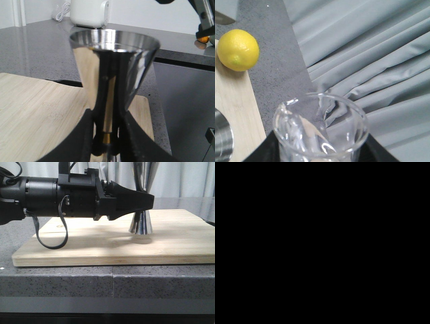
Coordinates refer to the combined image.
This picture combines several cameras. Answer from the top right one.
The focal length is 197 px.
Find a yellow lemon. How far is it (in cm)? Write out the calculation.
Pixel: (238, 50)
Opposite edges: (229, 68), (247, 32)
Apparent span = sqrt((247 - 229)**2 + (68 - 32)**2) = 40 px
Physical span ~ 6.8 cm
Distance from the camera = focal length * physical span / apparent span = 197 * 6.8 / 40 = 33.5 cm
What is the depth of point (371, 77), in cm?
60.9
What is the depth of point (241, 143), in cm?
31.1
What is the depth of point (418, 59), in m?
0.581
